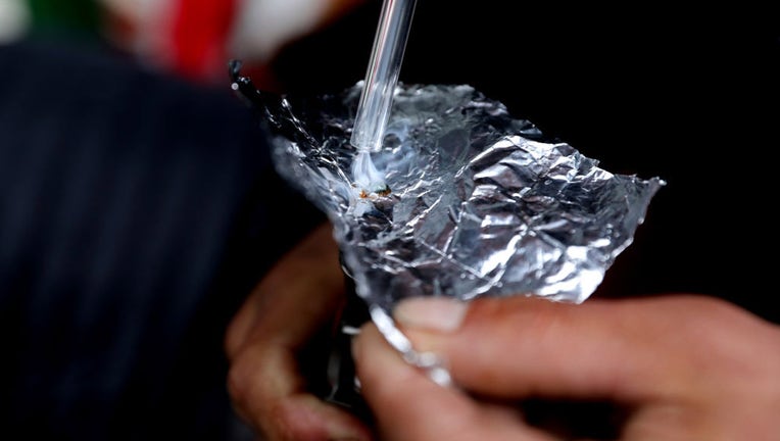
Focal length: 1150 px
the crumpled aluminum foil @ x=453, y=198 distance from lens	23.0 cm
